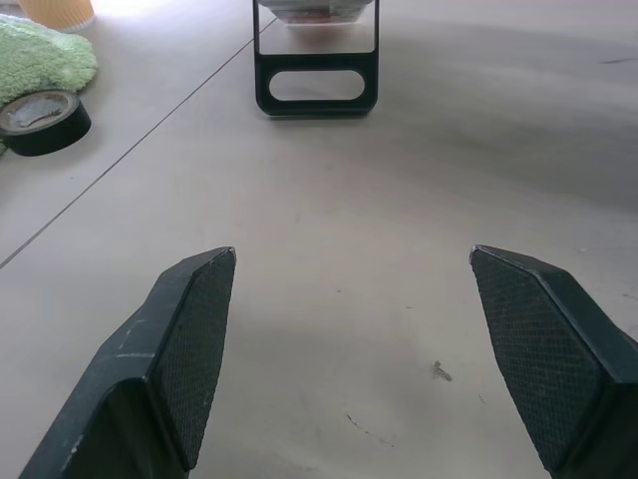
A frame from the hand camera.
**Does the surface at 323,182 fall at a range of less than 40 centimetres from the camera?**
yes

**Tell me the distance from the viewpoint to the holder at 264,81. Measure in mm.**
235 millimetres

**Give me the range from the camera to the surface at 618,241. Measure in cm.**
17.3 centimetres

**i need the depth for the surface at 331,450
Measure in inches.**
4.8 inches

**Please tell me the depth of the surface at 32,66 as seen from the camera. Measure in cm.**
24.4 centimetres

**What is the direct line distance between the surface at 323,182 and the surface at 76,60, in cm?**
20.1 centimetres

